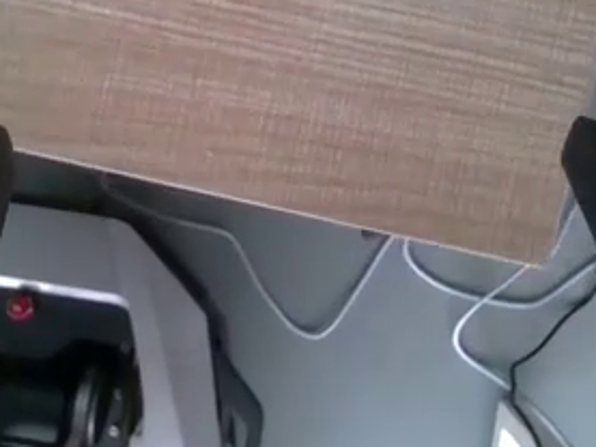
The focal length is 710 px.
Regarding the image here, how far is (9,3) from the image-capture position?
280 millimetres

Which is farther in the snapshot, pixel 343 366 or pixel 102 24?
pixel 343 366

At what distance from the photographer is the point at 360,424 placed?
3.817 feet

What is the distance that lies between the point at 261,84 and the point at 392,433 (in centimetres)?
97.6

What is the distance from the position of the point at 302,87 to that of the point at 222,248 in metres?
0.837

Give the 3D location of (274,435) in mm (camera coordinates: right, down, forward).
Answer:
(-43, 345, 1171)

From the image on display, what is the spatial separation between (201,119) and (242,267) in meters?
0.847

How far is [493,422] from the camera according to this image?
1168 millimetres

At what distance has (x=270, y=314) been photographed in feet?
3.748

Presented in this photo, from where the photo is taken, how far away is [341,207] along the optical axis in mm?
297

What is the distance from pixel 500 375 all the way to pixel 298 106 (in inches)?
38.10

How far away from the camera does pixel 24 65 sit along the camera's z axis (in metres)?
0.283

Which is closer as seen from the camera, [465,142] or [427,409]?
[465,142]

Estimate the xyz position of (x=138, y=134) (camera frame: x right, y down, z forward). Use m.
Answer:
(-0.067, -0.038, 0.288)

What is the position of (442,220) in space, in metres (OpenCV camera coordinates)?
(0.059, -0.002, 0.301)

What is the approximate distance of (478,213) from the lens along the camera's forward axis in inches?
11.87

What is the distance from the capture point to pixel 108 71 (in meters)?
0.284

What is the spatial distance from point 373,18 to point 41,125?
0.145m

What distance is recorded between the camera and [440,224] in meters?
0.301

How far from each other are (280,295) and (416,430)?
0.306m

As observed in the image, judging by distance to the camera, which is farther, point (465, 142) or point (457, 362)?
point (457, 362)
